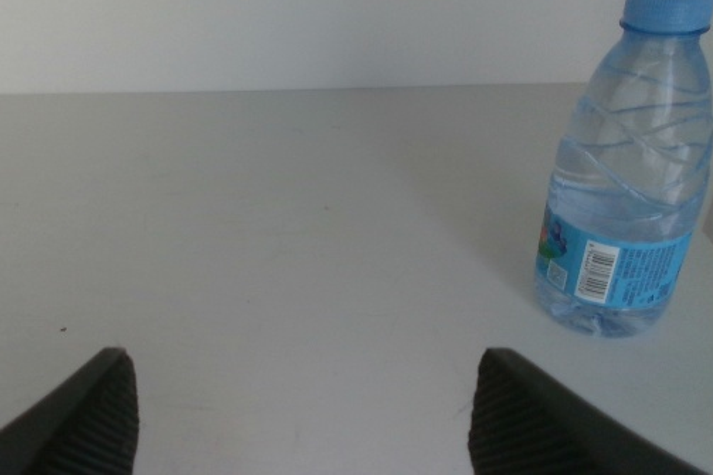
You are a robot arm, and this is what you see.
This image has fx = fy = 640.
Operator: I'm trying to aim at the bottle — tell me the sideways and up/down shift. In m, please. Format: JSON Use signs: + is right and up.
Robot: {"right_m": 0.148, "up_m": 0.004}
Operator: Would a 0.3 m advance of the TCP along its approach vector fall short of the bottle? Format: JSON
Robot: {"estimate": false}
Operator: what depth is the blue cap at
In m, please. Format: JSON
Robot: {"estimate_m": 0.246}
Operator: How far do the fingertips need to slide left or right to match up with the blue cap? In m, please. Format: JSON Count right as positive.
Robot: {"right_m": 0.145}
